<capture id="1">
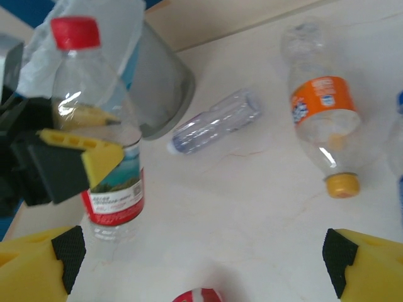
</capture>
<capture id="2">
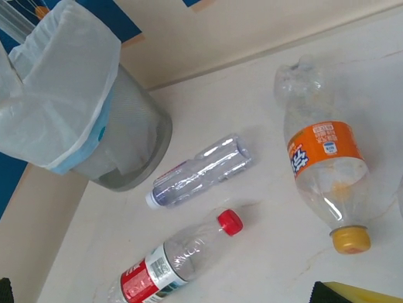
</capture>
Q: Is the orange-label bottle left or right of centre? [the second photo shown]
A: right
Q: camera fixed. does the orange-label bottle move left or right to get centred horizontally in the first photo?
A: left
